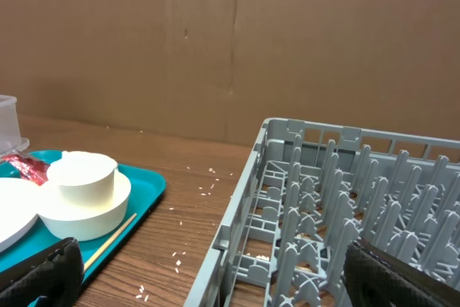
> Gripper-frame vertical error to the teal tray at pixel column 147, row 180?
down by 17.0cm
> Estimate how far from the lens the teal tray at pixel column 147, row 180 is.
~47.6cm
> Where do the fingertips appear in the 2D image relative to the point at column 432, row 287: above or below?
above
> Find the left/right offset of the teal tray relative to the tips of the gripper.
left by 11.3cm
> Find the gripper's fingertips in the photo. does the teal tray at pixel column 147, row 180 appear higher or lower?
higher
